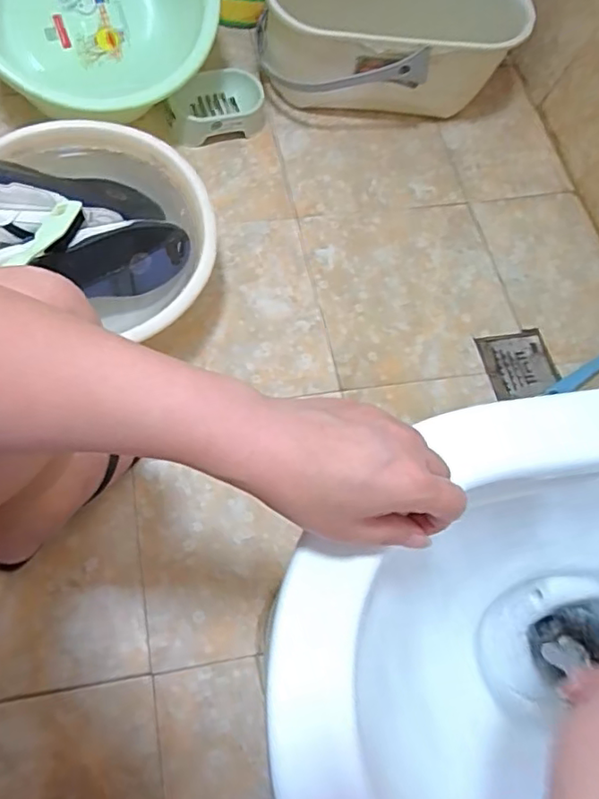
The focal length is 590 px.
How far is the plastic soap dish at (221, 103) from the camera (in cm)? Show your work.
Edge pixels: (167, 107), (264, 107)
Actual span: about 16.5 cm
Span in pixels = 264 - 167 = 97 px
Distance = focal length * actual span / span in pixels = 590 * 16.5 / 97 = 100.4 cm
